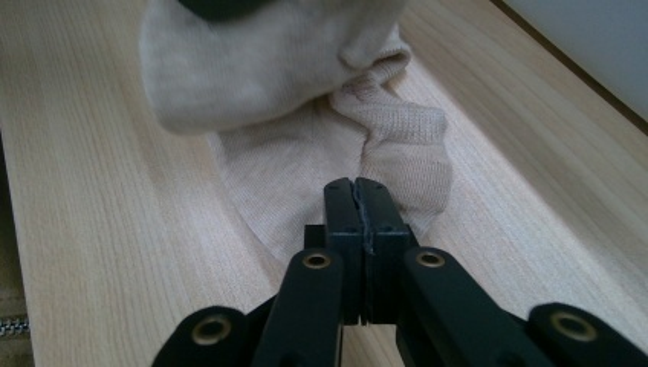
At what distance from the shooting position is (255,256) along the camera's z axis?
0.114 m

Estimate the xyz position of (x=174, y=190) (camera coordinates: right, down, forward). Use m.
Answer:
(-0.058, 0.003, 0.129)

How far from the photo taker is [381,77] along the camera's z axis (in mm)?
133

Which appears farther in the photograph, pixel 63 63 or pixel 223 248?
pixel 63 63

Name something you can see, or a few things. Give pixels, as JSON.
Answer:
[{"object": "sock", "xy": [268, 75]}]

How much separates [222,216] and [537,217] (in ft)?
0.359

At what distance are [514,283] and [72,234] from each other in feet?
0.522

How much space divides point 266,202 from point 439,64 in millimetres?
91

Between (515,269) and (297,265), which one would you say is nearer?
(297,265)

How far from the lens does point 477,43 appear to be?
139mm

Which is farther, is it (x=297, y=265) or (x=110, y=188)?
(x=110, y=188)

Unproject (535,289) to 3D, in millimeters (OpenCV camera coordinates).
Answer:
(66, 33, 102)

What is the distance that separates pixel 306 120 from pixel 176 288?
2.92 inches

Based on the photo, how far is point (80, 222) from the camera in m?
0.129

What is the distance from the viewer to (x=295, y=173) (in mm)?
110

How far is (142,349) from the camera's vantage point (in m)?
0.108

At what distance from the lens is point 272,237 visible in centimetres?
10.7

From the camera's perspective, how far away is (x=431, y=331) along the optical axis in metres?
0.051
